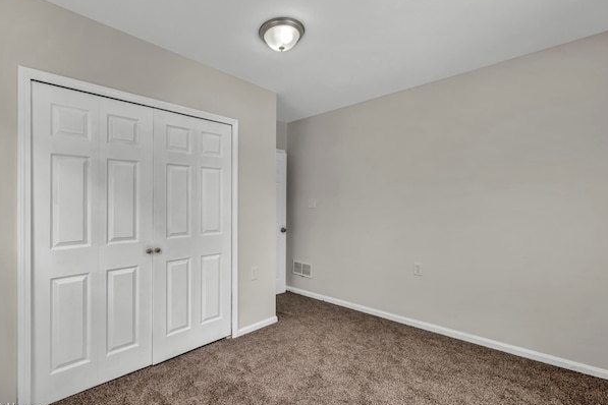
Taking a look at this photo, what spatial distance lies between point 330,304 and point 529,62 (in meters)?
3.17

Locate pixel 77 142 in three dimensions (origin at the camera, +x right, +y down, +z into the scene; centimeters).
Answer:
(-146, -38, 191)

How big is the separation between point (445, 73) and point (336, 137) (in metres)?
1.42

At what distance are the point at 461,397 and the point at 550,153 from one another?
6.41 feet

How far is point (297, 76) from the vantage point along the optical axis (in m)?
2.88

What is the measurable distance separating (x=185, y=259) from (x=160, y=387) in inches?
35.8

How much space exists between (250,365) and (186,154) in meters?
1.78

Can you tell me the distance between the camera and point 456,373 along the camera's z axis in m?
2.23

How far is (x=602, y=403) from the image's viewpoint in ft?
6.24

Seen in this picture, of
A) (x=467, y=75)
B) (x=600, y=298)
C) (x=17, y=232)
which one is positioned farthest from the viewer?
(x=467, y=75)

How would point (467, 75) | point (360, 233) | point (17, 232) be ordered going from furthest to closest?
point (360, 233) > point (467, 75) > point (17, 232)

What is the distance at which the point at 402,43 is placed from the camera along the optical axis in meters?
2.30

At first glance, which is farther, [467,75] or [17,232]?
[467,75]

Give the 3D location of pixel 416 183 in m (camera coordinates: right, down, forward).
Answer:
(1.18, -0.20, 3.15)

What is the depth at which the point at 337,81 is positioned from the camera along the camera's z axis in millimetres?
3020

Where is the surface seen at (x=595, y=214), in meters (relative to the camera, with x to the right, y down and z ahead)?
(2.14, 0.09, 2.21)

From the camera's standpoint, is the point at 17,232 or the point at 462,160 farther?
the point at 462,160

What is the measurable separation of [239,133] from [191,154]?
55cm

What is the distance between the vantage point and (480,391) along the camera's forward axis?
79.4 inches

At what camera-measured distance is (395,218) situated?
3302 mm

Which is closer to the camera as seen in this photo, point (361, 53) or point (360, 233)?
point (361, 53)

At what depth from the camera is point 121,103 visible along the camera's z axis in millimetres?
2121

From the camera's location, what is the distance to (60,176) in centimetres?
184
